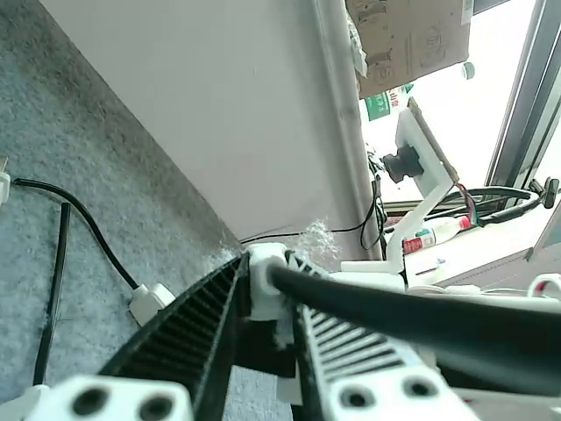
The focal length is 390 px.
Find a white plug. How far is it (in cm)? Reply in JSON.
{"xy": [149, 300], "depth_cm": 31.0}
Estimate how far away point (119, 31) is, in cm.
41.0
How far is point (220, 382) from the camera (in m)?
0.094
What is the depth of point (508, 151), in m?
1.572
